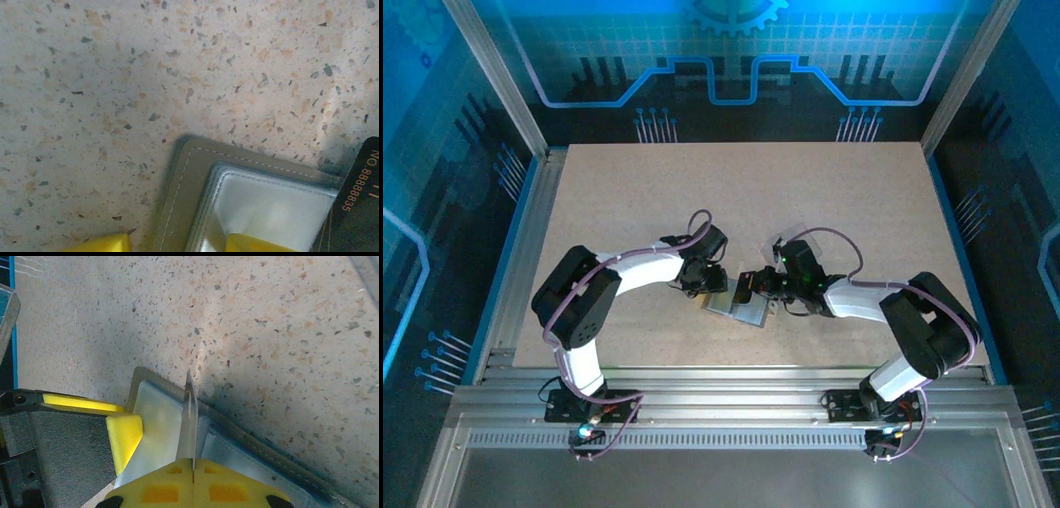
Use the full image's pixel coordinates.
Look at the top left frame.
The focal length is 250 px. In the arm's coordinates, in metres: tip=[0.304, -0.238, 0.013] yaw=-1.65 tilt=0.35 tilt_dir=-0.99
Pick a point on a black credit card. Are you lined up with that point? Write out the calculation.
Black credit card: at (356, 212)
Spot straight below the gripper: (174, 242)
Offset right in the picture ≈ 0.065 m
Offset up in the picture ≈ 0.012 m
Picture right, in the arm's axes = (cos(yaw), sin(yaw)) = (cos(-1.65), sin(-1.65)) = (-0.079, -0.997)
Picture up, in the arm's axes = (-sin(yaw), cos(yaw)) = (0.997, -0.079)
Move = offset right × picture right + offset up × picture up = 0.065 × (-0.079, -0.997) + 0.012 × (0.997, -0.079) = (0.007, -0.066) m
Target = tip + move = (0.304, -0.238) + (0.007, -0.066) = (0.311, -0.304) m
Length of the move = √(0.007² + (-0.066)²) = 0.066 m
Lined up (within 0.02 m)? 0.066 ≥ 0.02, so no
